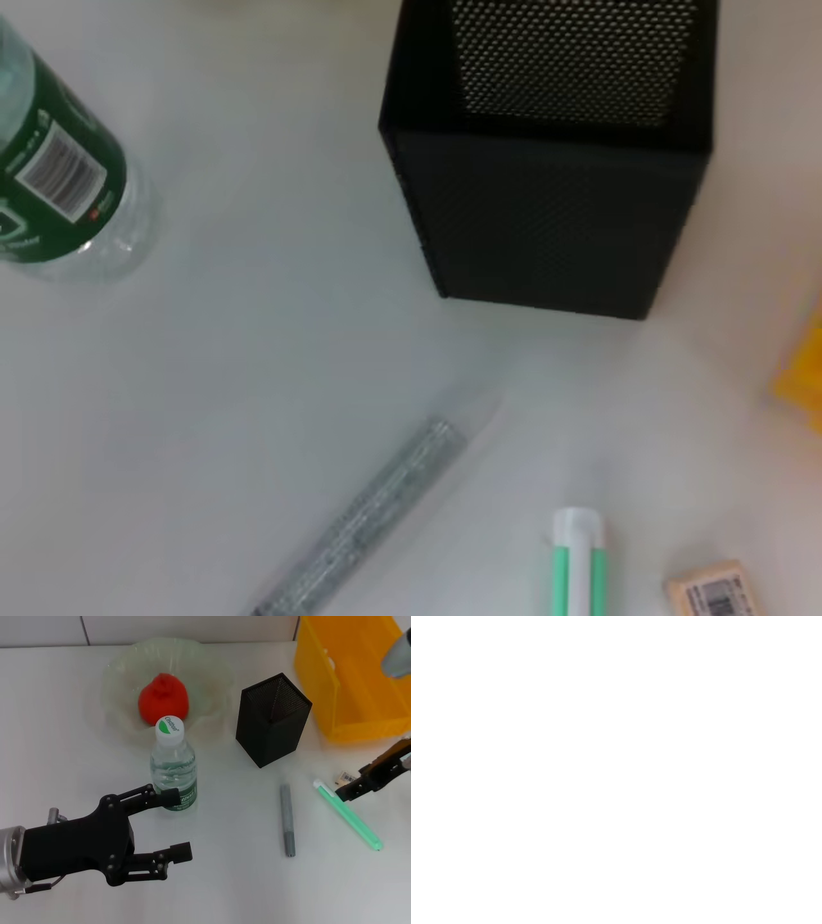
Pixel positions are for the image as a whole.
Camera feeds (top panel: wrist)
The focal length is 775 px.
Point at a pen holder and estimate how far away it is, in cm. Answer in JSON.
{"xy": [553, 169], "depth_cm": 17.6}
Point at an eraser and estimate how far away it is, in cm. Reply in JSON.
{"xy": [713, 595], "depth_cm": 22.2}
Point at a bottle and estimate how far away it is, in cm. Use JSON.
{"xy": [58, 180], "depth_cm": 23.9}
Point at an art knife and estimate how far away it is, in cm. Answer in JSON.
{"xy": [366, 520], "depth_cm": 23.9}
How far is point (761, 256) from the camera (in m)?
0.261
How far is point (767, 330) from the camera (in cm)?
25.2
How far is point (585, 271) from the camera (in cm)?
22.8
